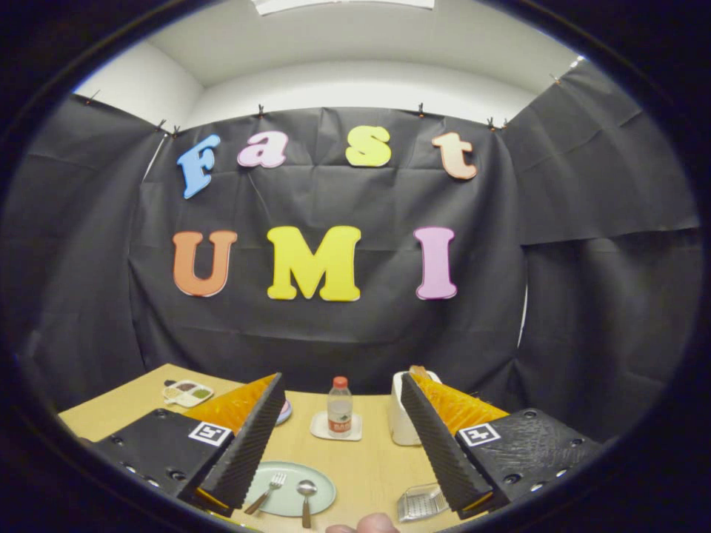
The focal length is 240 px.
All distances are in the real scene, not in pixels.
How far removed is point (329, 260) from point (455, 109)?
3.551 feet

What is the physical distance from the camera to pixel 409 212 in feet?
2.88

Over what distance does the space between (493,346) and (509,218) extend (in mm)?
601

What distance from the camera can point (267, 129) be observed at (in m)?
0.88

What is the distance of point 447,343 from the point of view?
2.743 feet

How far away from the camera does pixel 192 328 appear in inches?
31.54

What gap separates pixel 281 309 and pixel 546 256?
1.02 metres

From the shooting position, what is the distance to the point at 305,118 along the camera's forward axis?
88.2 centimetres

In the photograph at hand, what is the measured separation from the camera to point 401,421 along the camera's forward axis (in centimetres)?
41.2

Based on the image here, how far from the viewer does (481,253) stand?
0.84 meters

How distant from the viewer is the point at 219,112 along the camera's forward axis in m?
0.89

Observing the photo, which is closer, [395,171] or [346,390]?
[346,390]

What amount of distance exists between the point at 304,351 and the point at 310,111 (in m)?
1.21

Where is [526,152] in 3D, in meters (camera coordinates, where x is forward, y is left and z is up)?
(0.686, -0.723, 0.556)

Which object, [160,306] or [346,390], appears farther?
[160,306]

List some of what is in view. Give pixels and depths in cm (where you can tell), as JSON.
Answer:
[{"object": "white jug", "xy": [401, 417], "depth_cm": 41.1}, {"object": "small bottle", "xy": [339, 406], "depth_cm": 44.1}, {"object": "divided snack dish", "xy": [187, 393], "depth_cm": 51.6}, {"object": "pale green plate", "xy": [289, 497]}, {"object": "wire cutlery holder", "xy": [421, 501]}]

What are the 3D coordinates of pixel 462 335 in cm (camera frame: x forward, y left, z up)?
(83.0, -42.0, -30.7)

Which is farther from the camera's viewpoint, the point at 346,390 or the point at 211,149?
the point at 211,149
